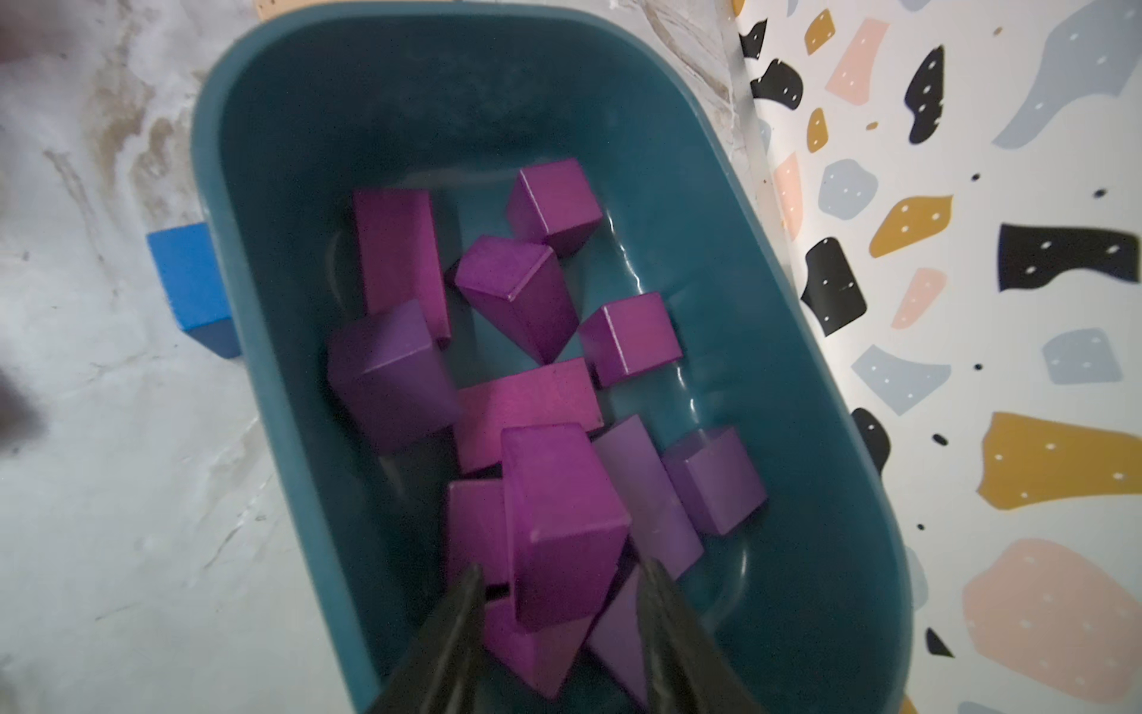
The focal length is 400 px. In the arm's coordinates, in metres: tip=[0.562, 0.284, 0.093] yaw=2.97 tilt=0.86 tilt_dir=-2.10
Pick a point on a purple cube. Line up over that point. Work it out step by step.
Purple cube: pixel (553, 206)
Going straight down, the gripper lands at: (554, 577)
Error right in the image ≈ 0.006 m
Error up in the image ≈ 0.123 m
Image right, in the arm's axes = (cos(yaw), sin(yaw)) = (cos(2.97), sin(2.97)) = (-0.985, 0.171)
Image up, in the arm's axes = (-sin(yaw), cos(yaw)) = (-0.171, -0.985)
Move = error right × image right + error up × image up = 0.006 × (-0.985, 0.171) + 0.123 × (-0.171, -0.985) = (-0.027, -0.120) m
Goal = tip + move = (0.562, 0.284) + (-0.027, -0.120) = (0.535, 0.164) m
Length of the move = √((-0.027)² + (-0.120)²) = 0.123 m
Lined up before moving (within 0.02 m)? 0.123 ≥ 0.02, so no
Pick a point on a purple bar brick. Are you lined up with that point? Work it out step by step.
Purple bar brick: pixel (509, 276)
Going straight down, the gripper lands at: (554, 577)
Error right in the image ≈ -0.009 m
Error up in the image ≈ 0.092 m
Image right, in the arm's axes = (cos(yaw), sin(yaw)) = (cos(2.97), sin(2.97)) = (-0.985, 0.171)
Image up, in the arm's axes = (-sin(yaw), cos(yaw)) = (-0.171, -0.985)
Move = error right × image right + error up × image up = -0.009 × (-0.985, 0.171) + 0.092 × (-0.171, -0.985) = (-0.007, -0.092) m
Goal = tip + move = (0.562, 0.284) + (-0.007, -0.092) = (0.555, 0.192) m
Length of the move = √((-0.007)² + (-0.092)²) = 0.092 m
Lined up (within 0.02 m)? 0.092 ≥ 0.02, so no
